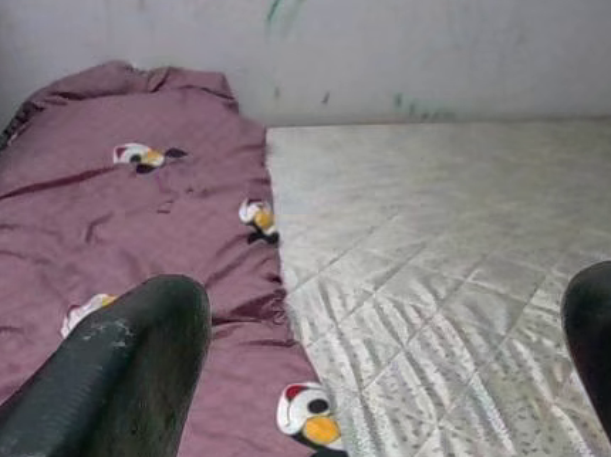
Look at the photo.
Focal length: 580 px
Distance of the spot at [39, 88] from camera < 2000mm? Yes.
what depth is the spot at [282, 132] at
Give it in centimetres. It's about 136.9cm away.
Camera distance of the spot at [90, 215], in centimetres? It's about 93.2cm away.
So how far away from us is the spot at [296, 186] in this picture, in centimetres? About 110.7cm.
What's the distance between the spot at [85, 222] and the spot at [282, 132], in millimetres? roughly 577mm
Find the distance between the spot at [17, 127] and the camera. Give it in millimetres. That's 1235mm.
